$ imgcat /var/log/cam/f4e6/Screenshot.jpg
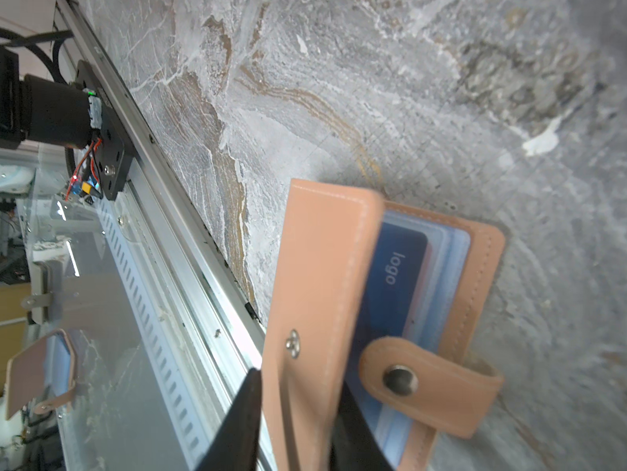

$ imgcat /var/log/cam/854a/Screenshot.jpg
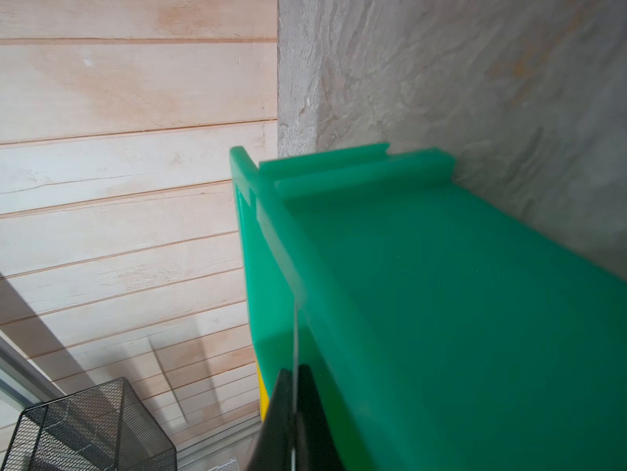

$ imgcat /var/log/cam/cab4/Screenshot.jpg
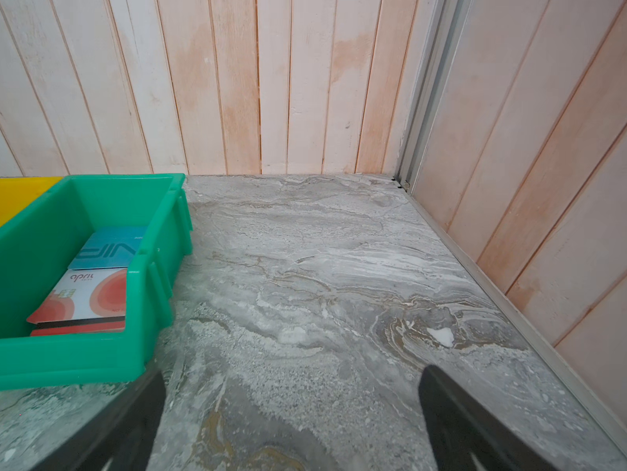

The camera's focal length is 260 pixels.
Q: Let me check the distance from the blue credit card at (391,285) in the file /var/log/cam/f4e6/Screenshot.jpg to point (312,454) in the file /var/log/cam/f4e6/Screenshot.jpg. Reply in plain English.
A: From the blue credit card at (391,285) in the file /var/log/cam/f4e6/Screenshot.jpg to point (312,454) in the file /var/log/cam/f4e6/Screenshot.jpg it is 5.8 centimeters.
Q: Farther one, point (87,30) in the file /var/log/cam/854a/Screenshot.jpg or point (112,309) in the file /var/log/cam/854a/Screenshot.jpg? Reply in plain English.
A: Of point (87,30) in the file /var/log/cam/854a/Screenshot.jpg and point (112,309) in the file /var/log/cam/854a/Screenshot.jpg, the camera is farther from point (112,309) in the file /var/log/cam/854a/Screenshot.jpg.
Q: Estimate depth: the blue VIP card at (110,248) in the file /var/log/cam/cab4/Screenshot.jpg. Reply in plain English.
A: In camera coordinates, the blue VIP card at (110,248) in the file /var/log/cam/cab4/Screenshot.jpg has a depth of 25.1 centimeters.
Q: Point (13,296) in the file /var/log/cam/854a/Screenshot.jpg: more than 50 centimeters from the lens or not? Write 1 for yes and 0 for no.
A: 0
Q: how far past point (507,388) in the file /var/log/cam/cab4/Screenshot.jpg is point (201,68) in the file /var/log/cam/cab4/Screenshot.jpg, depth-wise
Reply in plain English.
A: How much farther point (201,68) in the file /var/log/cam/cab4/Screenshot.jpg is than point (507,388) in the file /var/log/cam/cab4/Screenshot.jpg from the camera: 18.3 centimeters.
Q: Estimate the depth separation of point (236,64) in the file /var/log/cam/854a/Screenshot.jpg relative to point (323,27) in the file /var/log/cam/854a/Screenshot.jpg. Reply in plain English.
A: The camera's distance to point (236,64) in the file /var/log/cam/854a/Screenshot.jpg is greater than its distance to point (323,27) in the file /var/log/cam/854a/Screenshot.jpg by 9.4 centimeters.
